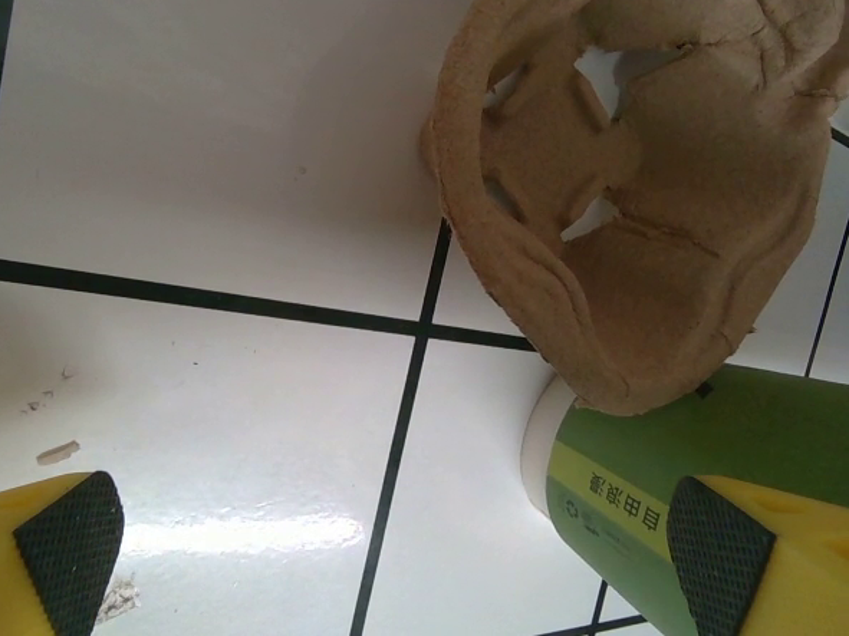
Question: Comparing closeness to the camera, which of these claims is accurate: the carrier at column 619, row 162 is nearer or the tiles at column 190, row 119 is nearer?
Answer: the tiles is nearer

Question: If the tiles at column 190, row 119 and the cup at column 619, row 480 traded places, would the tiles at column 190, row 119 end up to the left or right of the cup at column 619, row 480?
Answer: right

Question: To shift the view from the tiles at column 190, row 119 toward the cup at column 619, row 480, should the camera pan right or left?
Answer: right

